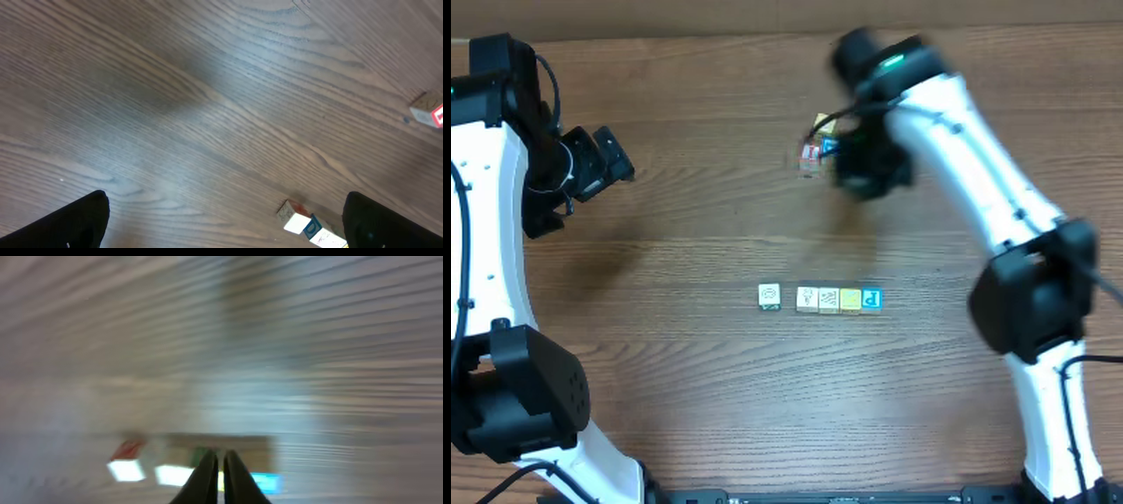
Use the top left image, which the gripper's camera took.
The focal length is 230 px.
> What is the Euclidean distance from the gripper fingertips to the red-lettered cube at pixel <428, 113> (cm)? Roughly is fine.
approx. 32 centimetres
